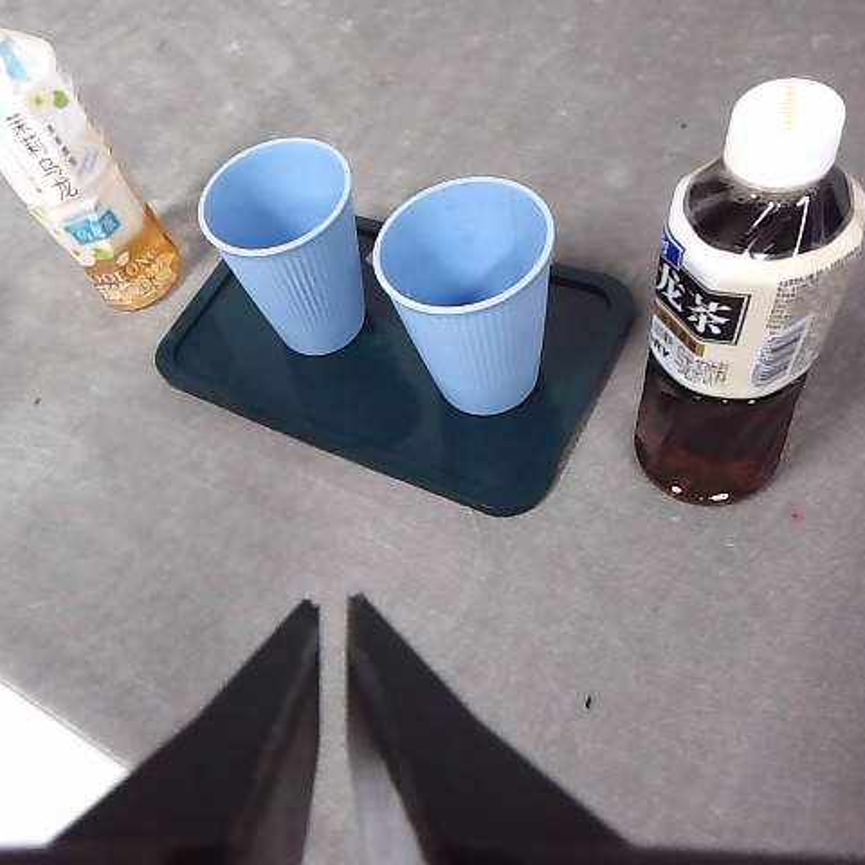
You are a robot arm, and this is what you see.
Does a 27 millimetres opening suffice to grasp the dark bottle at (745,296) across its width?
no
